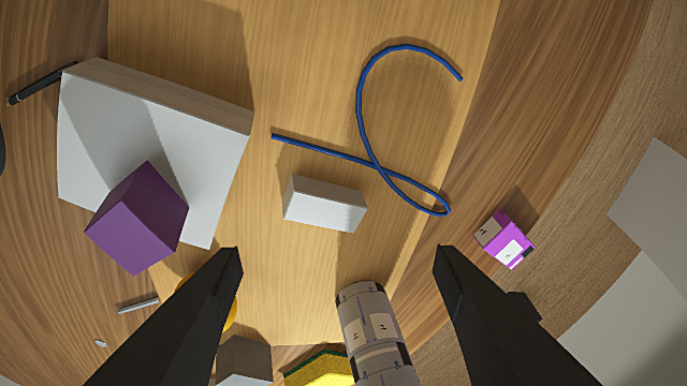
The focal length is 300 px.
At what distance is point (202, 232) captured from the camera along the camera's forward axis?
0.17m

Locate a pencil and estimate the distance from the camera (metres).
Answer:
(38, 85), 0.114 metres

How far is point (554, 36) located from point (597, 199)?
1873mm

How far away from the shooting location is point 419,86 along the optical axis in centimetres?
18.5

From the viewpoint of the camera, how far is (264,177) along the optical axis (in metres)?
0.20

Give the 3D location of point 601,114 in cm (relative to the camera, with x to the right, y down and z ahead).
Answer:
(28.4, -8.7, 23.3)

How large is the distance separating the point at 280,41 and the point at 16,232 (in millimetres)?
321

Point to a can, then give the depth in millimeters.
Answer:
[374, 337], 229 millimeters

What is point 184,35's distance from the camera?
0.14 metres

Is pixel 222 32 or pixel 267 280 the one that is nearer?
pixel 222 32

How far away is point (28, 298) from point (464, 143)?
0.54 metres

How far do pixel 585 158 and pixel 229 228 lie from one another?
5.308ft

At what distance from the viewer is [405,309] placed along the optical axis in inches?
13.35

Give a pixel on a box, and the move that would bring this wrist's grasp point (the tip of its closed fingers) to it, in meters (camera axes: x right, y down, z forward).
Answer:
[150, 128], offset (-0.095, -0.061, 0.008)

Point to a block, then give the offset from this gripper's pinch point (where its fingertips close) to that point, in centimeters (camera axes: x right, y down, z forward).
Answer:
(323, 204), offset (-1.1, -2.0, 7.7)

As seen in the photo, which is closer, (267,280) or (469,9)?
(469,9)

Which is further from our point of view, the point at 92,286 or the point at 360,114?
the point at 92,286

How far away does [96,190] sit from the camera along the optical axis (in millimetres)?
136

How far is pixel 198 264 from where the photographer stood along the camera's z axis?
233 millimetres

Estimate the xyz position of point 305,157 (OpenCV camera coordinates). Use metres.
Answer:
(-0.026, -0.024, 0.198)

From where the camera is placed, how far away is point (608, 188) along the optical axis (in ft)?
4.47
